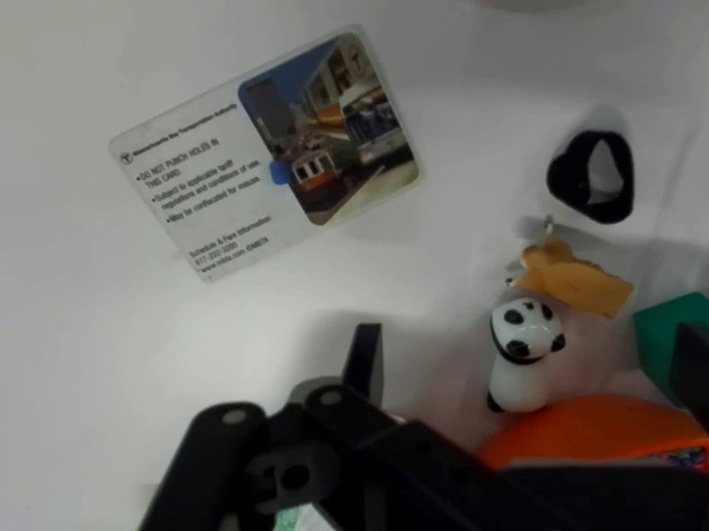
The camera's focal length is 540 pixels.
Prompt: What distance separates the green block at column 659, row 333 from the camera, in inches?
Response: 8.1 inches.

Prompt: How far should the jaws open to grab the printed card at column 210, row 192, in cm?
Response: 5.4 centimetres.

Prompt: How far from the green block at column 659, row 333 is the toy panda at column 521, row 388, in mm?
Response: 56 millimetres.

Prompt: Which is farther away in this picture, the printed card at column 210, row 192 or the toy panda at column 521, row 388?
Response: The toy panda.

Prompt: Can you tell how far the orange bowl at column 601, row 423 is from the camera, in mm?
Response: 204 millimetres.

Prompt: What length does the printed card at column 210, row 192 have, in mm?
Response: 85 millimetres.

